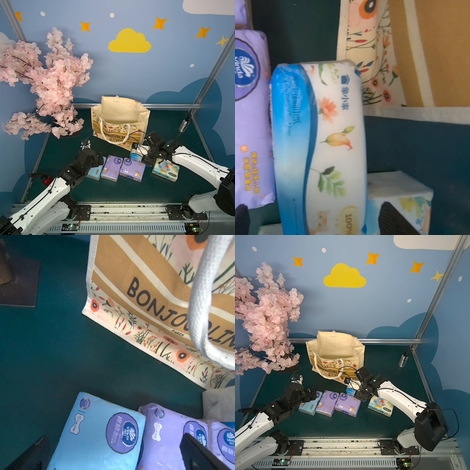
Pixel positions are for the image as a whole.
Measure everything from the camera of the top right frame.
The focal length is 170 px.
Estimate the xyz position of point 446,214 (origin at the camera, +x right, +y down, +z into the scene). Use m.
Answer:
(0.140, 0.143, 0.312)

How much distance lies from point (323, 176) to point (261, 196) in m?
0.057

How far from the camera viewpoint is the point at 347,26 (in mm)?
211

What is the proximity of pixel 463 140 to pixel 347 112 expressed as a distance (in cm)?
26.3

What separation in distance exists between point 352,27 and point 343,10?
0.066ft

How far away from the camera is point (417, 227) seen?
0.671 ft

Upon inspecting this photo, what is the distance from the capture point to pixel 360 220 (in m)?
0.138

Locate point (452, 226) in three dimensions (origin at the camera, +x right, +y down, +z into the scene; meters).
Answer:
(0.152, 0.163, 0.320)

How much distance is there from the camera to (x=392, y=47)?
0.169 metres

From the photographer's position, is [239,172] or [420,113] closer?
[239,172]

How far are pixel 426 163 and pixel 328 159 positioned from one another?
211 millimetres

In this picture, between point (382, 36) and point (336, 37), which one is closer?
point (382, 36)

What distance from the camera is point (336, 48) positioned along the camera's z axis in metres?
0.213

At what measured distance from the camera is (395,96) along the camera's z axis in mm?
179

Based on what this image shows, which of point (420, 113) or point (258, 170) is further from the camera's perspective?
point (420, 113)

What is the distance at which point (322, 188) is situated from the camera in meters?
0.120

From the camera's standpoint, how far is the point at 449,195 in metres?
0.314
